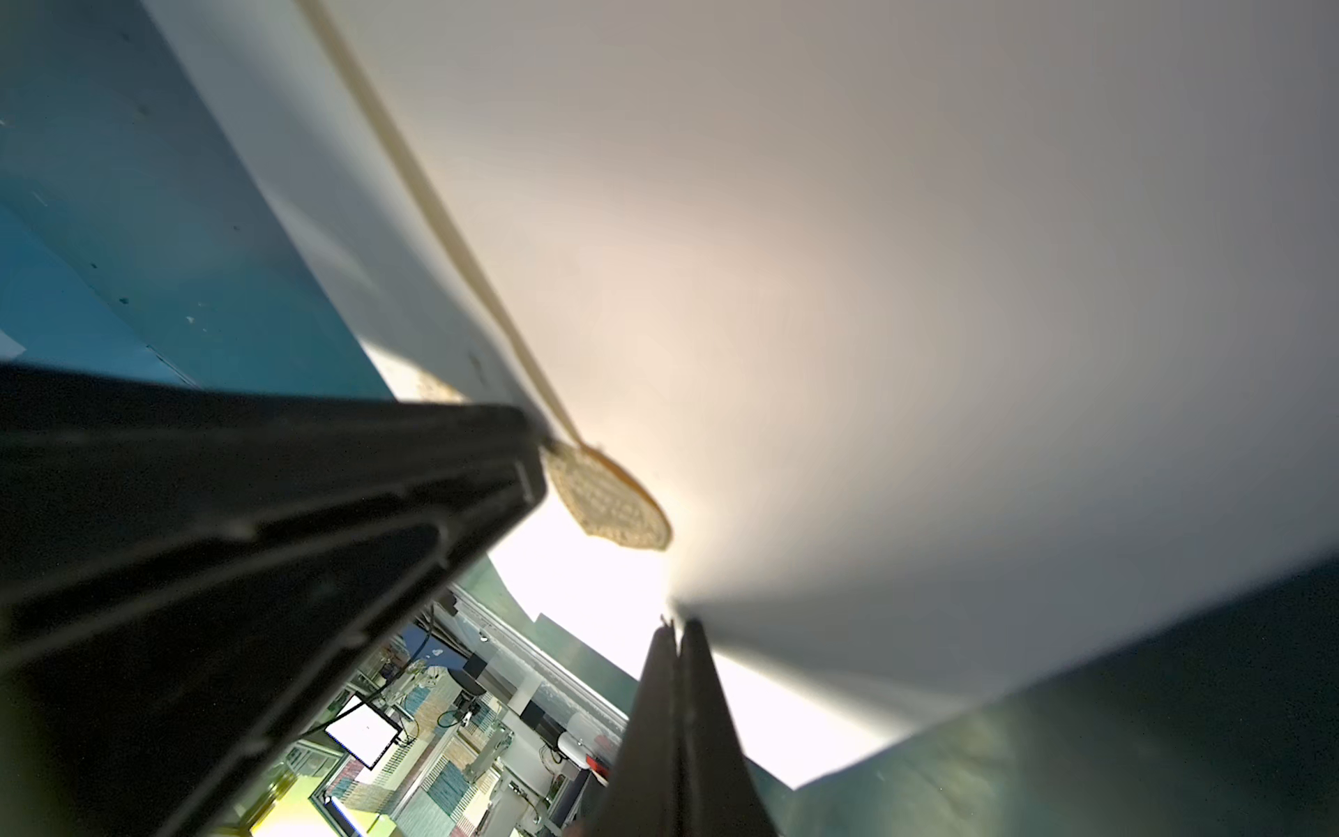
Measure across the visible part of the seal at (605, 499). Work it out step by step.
Actual size ~ 2.8 cm
Edges: (550, 439), (650, 549)
Size in the image = sqrt((650 - 550)**2 + (549 - 439)**2) = 149 px
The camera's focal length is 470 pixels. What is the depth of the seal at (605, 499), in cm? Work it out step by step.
Depth = focal length * actual size / size in the image = 470 * 2.8 / 149 = 8.8 cm
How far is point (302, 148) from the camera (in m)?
0.068
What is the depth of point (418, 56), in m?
0.046
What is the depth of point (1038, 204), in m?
0.032
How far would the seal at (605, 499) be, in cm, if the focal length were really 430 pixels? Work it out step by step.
Depth = focal length * actual size / size in the image = 430 * 2.8 / 149 = 8.1 cm
